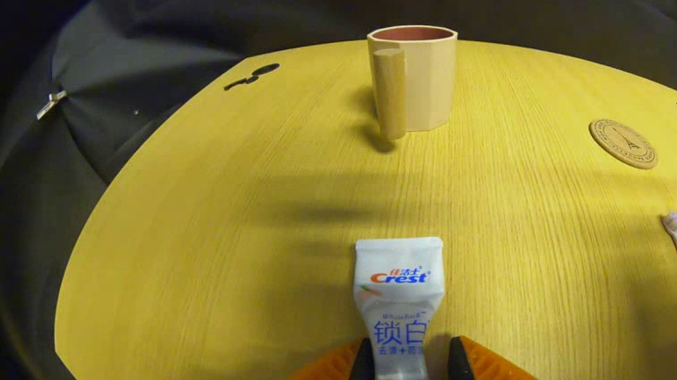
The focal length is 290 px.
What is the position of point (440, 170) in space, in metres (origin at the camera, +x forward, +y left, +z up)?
(0.219, -0.081, 0.019)

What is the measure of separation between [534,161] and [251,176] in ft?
0.846

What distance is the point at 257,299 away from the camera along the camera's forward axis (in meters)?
0.175

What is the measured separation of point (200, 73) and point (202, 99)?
7.73 inches

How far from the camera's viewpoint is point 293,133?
303 millimetres

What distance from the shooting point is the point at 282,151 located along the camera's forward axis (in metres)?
0.283

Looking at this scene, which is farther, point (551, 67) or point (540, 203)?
point (551, 67)

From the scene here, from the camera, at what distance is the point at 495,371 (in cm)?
8.4

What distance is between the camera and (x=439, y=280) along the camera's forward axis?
0.145 meters

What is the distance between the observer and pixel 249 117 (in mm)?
360

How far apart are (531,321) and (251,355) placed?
0.571 ft

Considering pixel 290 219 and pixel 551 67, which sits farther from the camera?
pixel 551 67

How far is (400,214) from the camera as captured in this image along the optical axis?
7.77 inches

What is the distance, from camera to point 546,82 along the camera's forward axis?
0.993 feet

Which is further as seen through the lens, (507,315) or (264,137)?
(264,137)

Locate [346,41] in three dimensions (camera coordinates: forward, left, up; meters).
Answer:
(0.536, 0.006, 0.355)

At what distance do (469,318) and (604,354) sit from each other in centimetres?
9.7

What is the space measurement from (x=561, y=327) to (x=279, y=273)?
0.611ft

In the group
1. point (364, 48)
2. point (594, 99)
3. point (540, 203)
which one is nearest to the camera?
point (540, 203)

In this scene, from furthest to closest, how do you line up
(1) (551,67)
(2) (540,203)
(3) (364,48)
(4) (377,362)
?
(3) (364,48), (1) (551,67), (2) (540,203), (4) (377,362)

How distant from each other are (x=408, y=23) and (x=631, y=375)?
638 mm

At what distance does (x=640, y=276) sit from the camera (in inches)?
4.21

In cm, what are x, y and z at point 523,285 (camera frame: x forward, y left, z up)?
(13.7, -10.9, -6.4)
